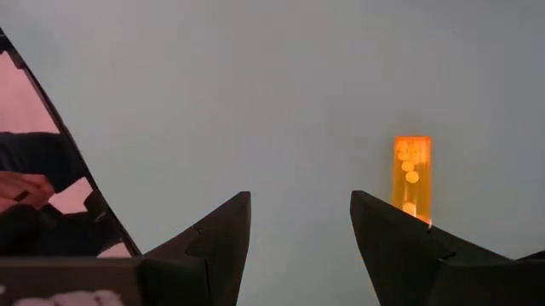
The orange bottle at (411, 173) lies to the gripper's right.
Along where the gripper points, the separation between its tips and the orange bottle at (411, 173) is 3 in.
